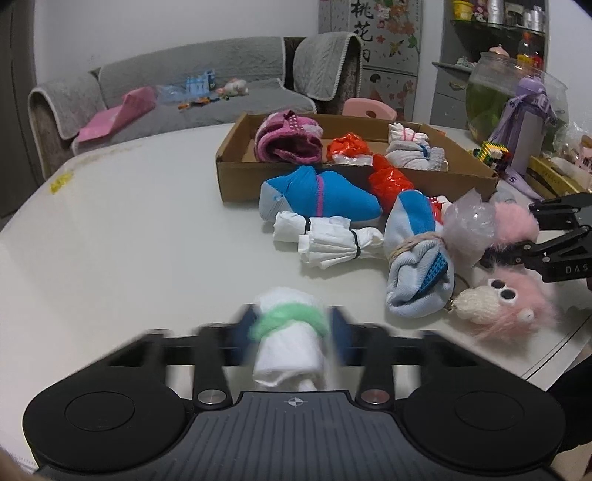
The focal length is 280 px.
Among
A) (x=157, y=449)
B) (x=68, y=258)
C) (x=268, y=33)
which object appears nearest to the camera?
(x=157, y=449)

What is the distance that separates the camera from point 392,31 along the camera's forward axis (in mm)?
1087

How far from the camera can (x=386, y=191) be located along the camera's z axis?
0.747 ft

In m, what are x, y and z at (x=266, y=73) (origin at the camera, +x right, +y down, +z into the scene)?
(-0.171, -1.060, 1.395)

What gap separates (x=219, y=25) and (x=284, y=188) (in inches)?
68.22

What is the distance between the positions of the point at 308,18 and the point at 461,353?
2003 millimetres

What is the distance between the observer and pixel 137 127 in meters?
0.974

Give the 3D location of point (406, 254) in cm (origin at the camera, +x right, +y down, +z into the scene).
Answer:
(7.2, 0.1, 16.9)

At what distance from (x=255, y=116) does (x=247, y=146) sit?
0.193 ft

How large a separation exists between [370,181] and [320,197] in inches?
2.02

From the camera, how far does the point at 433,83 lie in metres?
1.207

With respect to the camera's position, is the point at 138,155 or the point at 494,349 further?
the point at 138,155

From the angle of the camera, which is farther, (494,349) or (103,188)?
(103,188)

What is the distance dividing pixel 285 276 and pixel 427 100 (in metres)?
1.617

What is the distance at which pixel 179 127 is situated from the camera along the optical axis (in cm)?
101.5

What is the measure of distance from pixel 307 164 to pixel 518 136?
1.395 ft

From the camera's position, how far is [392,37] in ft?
3.662

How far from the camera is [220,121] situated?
1.054 m

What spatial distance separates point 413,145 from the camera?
0.305 meters

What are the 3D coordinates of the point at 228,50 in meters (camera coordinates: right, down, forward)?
(-0.390, -1.181, 1.277)

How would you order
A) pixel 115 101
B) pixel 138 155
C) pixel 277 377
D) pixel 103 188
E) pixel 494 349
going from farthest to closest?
pixel 115 101 > pixel 138 155 > pixel 103 188 > pixel 494 349 > pixel 277 377

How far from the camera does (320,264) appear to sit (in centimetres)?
20.4
